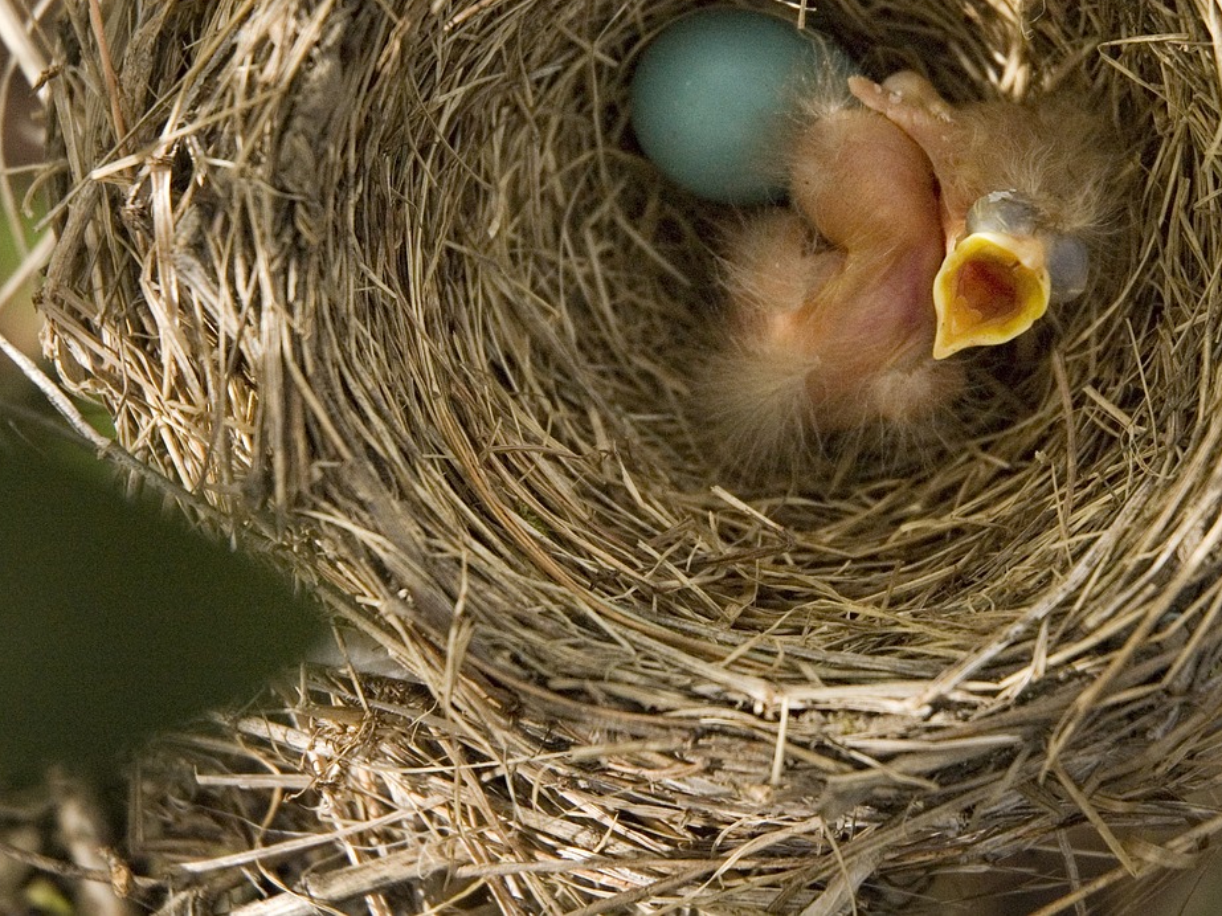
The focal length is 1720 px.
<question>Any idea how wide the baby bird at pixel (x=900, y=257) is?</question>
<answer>About 1.2 inches</answer>
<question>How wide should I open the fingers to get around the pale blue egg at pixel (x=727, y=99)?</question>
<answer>About 0.8 inches</answer>
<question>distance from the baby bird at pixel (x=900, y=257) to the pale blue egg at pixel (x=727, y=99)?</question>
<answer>About 1.0 inches</answer>
